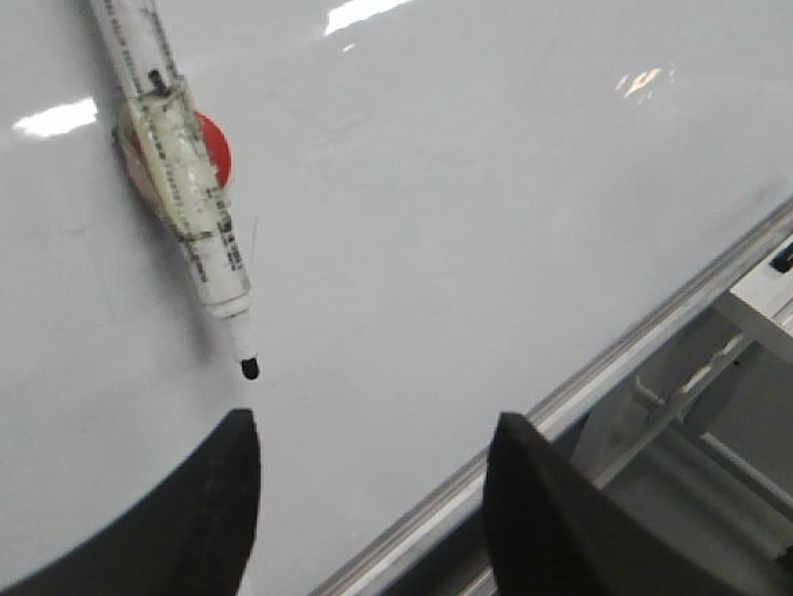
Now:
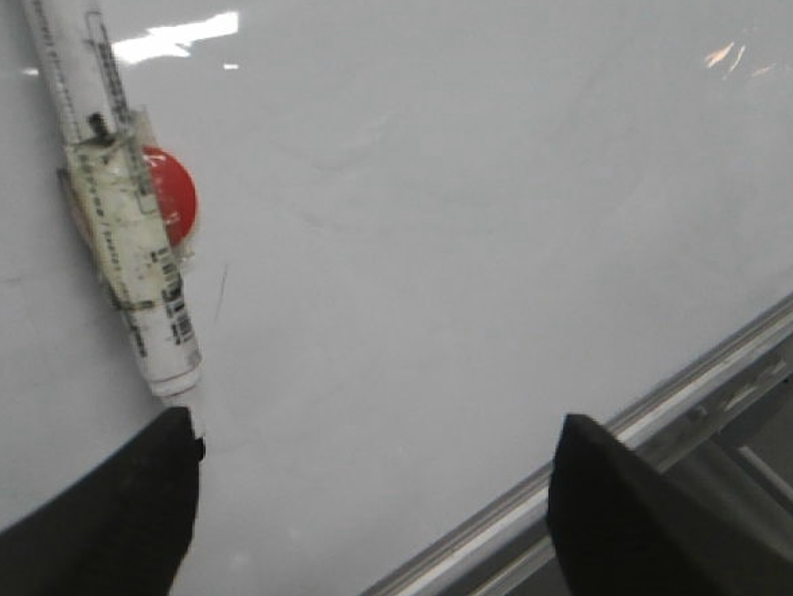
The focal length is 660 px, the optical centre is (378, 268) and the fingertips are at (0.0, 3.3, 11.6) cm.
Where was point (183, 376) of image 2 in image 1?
[238, 299]
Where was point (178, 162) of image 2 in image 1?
[213, 123]
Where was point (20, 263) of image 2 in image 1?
[82, 216]
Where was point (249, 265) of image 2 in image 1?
[277, 215]
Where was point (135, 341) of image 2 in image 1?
[196, 269]
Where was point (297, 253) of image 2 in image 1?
[316, 205]
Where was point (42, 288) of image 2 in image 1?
[102, 239]
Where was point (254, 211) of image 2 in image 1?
[278, 168]
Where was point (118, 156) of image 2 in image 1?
[175, 106]
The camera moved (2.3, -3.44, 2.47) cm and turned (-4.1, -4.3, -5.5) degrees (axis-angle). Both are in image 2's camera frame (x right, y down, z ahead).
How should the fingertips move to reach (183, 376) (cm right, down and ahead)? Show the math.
In image 1: (238, 299)
Lens distortion: small
Corrected for the turn = (238, 299) rotated by (4.1, 4.3, 5.5) degrees = (289, 241)
Parallax in y = 241 - 376 = -135 px
Pixels from centre = 241 - 268 = -27 px
Depth = (focal length × move down - pixels from centre × move ahead) / parallax = (660 × (-3.44) - (-27) × 2.47) / (-135) = (-2270.4 - (-66.69)) / (-135) = -2203.71 / (-135) = 16.3 cm
Right of the camera = (x - centre x) × depth / focal length = (183 - 378) × 16.3 / 660 = -4.8 cm
Down from the camera = (y - centre y) × depth / focal length = (376 - 268) × 16.3 / 660 = 2.7 cm
From the fingertips = (right, down, depth) - fingertips = (-4.8, 2.7, 16.3) - (0.0, 3.3, 11.6) = (-4.8, -0.6, 4.7) cm
Between the fingers? no
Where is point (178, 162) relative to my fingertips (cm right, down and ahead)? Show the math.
In image 1: (213, 123)
Lens distortion: small
Corrected for the turn = (213, 123) rotated by (4.1, 4.3, 5.5) degrees = (279, 62)
Parallax in x = 279 - 178 = 101 px
Pixels from centre = 279 - 378 = -99 px
Depth = (focal length × move right - pixels from centre × move ahead) / parallax = (660 × 2.3 - (-99) × 2.47) / 101 = (1518 - (-244.53)) / 101 = 1762.53 / 101 = 17.5 cm
Right of the camera = (x - centre x) × depth / focal length = (178 - 378) × 17.5 / 660 = -5.3 cm
Down from the camera = (y - centre y) × depth / focal length = (162 - 268) × 17.5 / 660 = -2.8 cm
From the fingertips = (right, down, depth) - fingertips = (-5.3, -2.8, 17.5) - (0.0, 3.3, 11.6) = (-5.3, -6.1, 5.9) cm
Between the fingers? no
